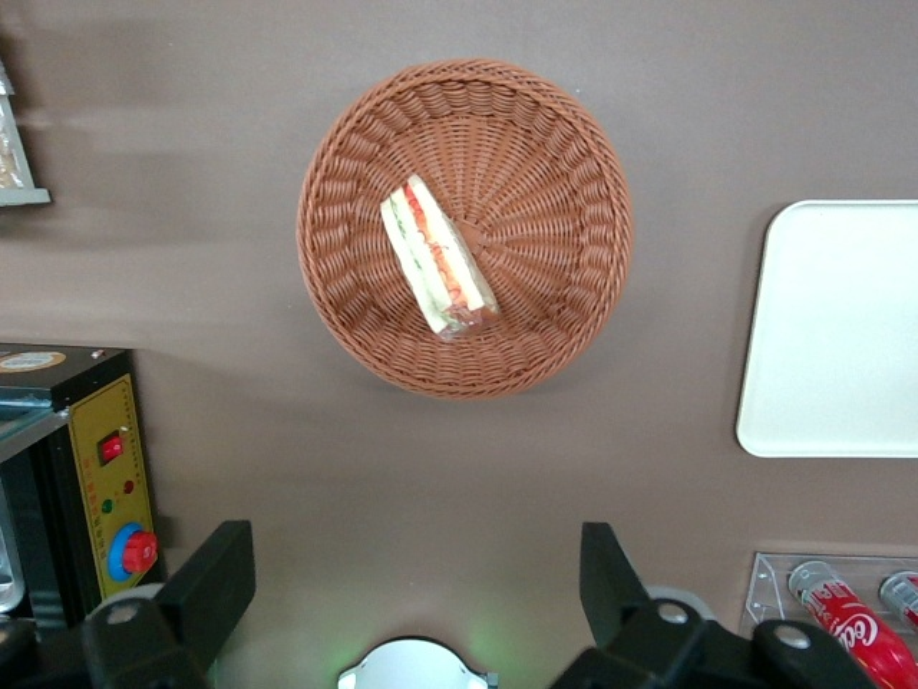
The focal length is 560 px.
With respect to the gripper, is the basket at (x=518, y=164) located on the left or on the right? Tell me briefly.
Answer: Going by the photo, right.
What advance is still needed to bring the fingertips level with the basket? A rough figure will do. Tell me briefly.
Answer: Looks like 37 centimetres.
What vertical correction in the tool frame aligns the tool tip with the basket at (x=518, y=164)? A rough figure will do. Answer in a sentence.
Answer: Move 16 centimetres up.
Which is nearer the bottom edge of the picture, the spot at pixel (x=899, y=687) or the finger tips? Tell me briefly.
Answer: The spot at pixel (x=899, y=687) is nearer the bottom of the picture than the finger tips.
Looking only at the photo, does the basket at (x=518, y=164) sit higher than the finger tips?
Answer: Yes.
